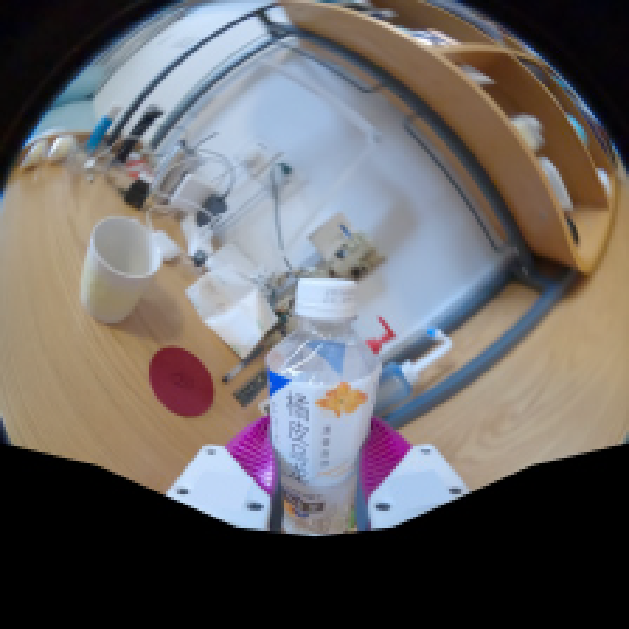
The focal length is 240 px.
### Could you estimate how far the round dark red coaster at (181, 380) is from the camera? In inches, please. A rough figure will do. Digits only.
10

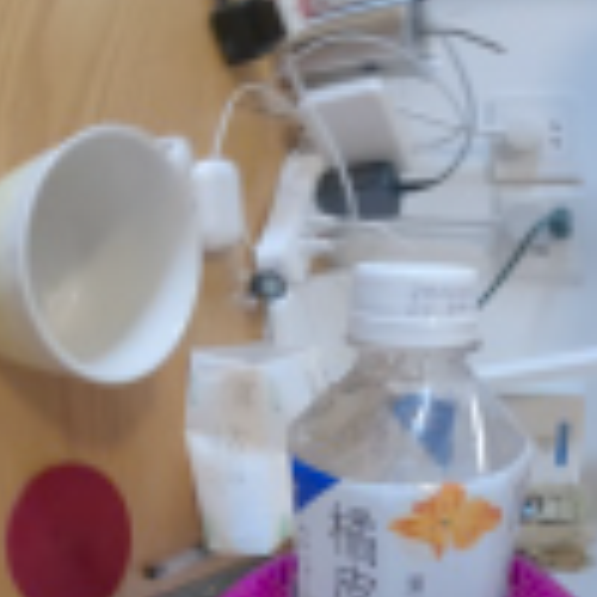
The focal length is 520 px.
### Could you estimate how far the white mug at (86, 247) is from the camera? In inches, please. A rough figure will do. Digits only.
9

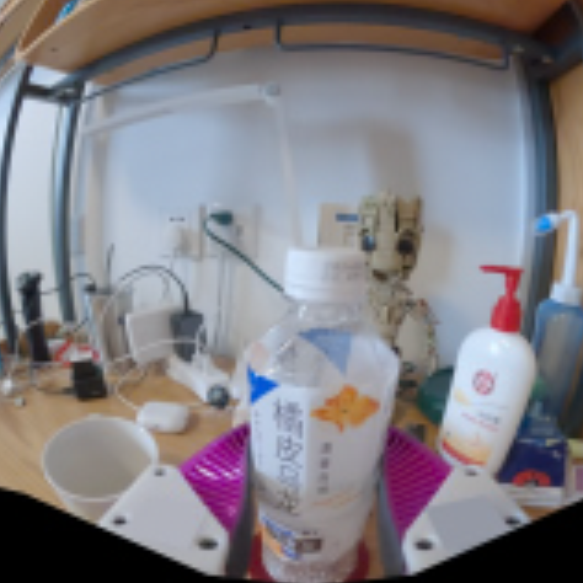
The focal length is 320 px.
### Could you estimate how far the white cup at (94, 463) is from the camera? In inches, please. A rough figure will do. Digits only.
7

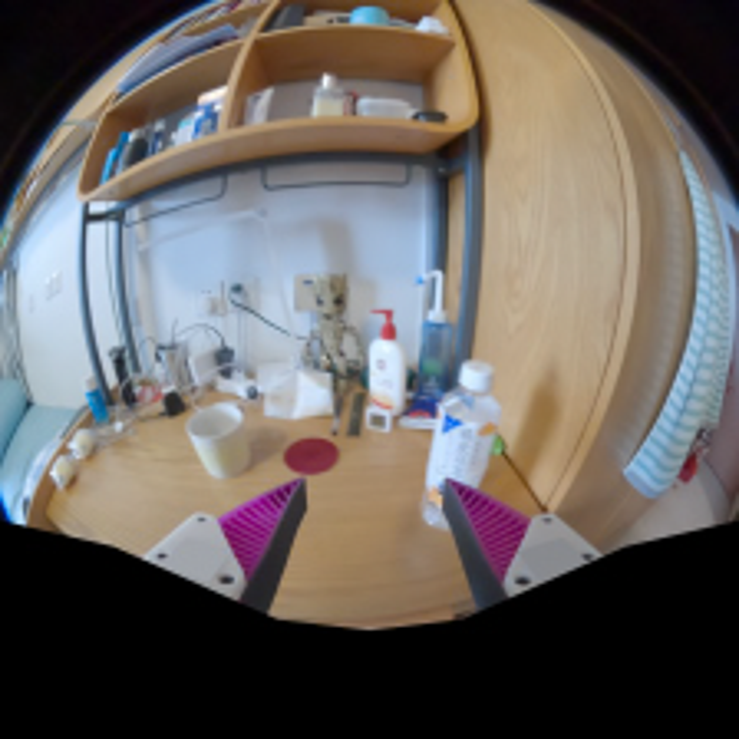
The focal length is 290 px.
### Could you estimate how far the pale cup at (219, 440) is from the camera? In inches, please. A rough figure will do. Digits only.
14

